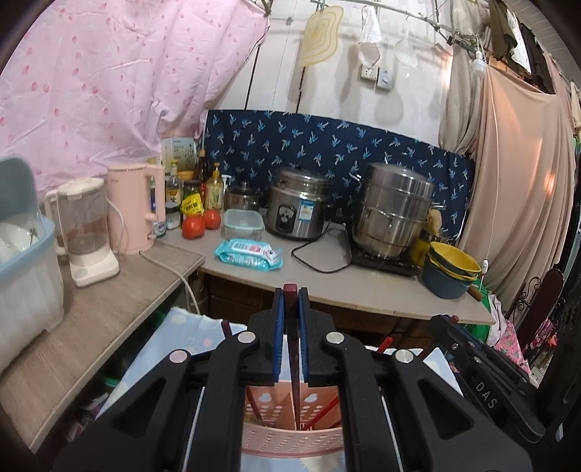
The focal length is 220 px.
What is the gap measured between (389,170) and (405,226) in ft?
0.66

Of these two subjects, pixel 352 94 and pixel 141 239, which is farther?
pixel 352 94

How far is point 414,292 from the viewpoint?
66.9cm

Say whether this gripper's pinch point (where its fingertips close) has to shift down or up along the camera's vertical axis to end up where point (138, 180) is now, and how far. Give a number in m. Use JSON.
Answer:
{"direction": "up", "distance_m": 0.178}

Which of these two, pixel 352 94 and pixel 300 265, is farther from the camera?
pixel 352 94

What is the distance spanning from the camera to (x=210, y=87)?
873mm

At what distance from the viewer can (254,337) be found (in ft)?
0.25

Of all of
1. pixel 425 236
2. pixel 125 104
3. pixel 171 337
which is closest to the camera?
pixel 171 337

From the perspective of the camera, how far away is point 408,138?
89.8 cm

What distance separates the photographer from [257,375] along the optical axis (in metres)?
0.06

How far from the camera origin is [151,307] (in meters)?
0.38

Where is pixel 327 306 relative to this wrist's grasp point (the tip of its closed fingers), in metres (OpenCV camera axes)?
(0.113, 0.184, 0.530)

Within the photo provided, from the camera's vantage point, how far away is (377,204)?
0.71 m

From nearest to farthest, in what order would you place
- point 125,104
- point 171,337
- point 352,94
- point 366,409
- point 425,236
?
point 366,409
point 171,337
point 125,104
point 425,236
point 352,94

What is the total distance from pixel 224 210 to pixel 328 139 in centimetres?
59.3

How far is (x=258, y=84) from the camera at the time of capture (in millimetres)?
1015

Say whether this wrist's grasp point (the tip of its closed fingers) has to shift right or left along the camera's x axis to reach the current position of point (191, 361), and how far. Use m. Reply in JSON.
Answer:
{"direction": "left", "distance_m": 0.034}

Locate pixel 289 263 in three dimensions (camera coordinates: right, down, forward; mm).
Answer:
(-3, 88, 716)

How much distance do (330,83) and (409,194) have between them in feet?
2.47

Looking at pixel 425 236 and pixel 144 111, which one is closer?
pixel 144 111

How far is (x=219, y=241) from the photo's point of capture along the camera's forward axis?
756mm

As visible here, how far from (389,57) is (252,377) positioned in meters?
1.41

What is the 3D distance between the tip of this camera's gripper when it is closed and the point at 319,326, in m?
0.04

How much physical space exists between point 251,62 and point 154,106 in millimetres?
639

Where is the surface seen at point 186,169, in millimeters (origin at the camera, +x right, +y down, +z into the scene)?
(-523, -331, 1000)

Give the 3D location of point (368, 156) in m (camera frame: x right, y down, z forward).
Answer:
(0.364, -0.373, 0.966)

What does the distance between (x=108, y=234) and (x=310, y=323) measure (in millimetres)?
638
